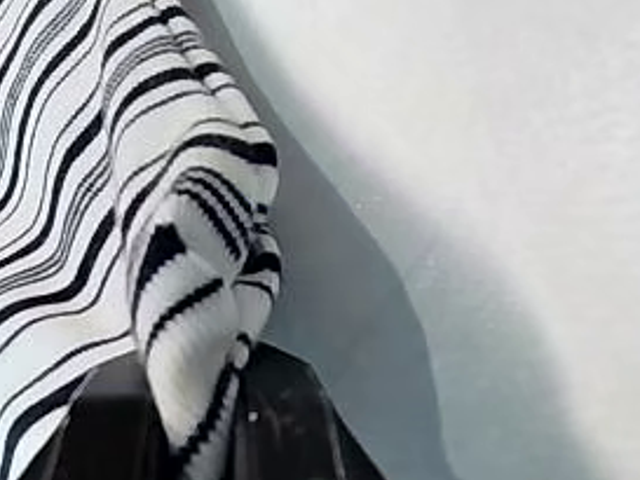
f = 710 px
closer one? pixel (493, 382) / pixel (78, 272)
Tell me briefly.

Of pixel (493, 382) and pixel (78, 272), the shallower in depth is pixel (493, 382).

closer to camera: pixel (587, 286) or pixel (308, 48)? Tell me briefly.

Depth-wise, of pixel (587, 286) and pixel (308, 48), the nearer is pixel (587, 286).

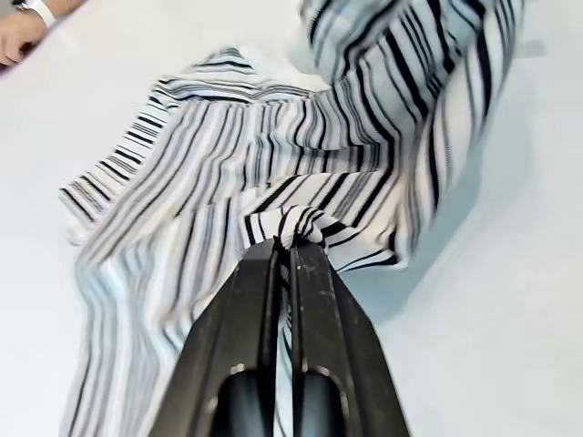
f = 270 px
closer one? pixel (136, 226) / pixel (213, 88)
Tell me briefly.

Of pixel (136, 226) and pixel (213, 88), the shallower in depth is pixel (136, 226).

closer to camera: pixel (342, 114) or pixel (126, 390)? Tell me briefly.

Depth-wise, of pixel (342, 114) and pixel (126, 390), the nearer is pixel (126, 390).

